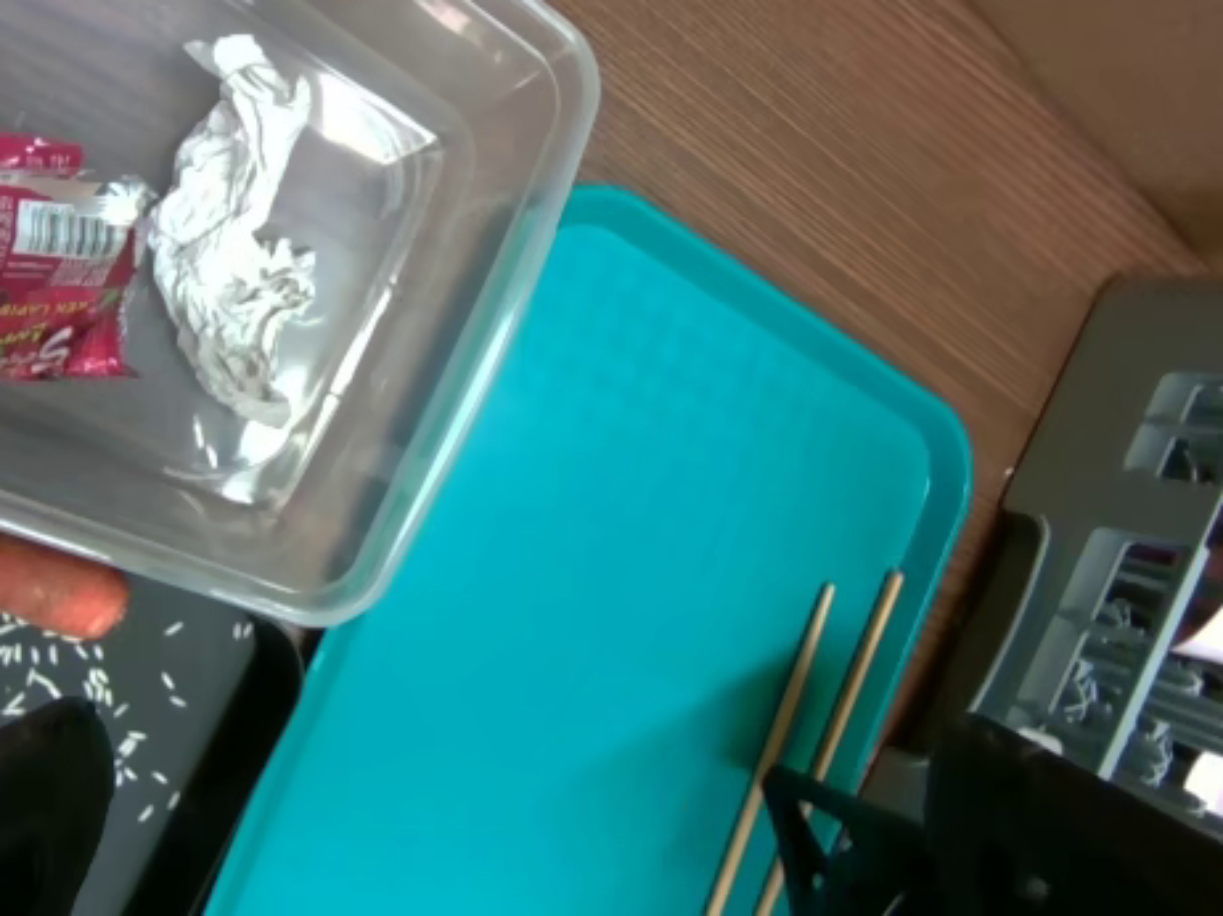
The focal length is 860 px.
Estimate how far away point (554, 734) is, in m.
0.387
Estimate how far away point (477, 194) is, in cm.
32.1
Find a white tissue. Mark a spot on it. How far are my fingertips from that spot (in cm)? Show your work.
Where the fingertips would meet: at (512, 746), depth ~ 9.5 cm
White tissue: at (234, 279), depth ~ 28.3 cm
Forward = object depth - fingertip depth = 28.3 - 9.5 = 18.8 cm
Right of the fingertips ~ -9.4 cm
Down from the fingertips ~ -8.7 cm
Straight-line distance = sqrt(forward**2 + right**2 + down**2) = sqrt(18.8**2 + (-9.4)**2 + (-8.7)**2) = 22.7 cm
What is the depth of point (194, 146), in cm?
27.6
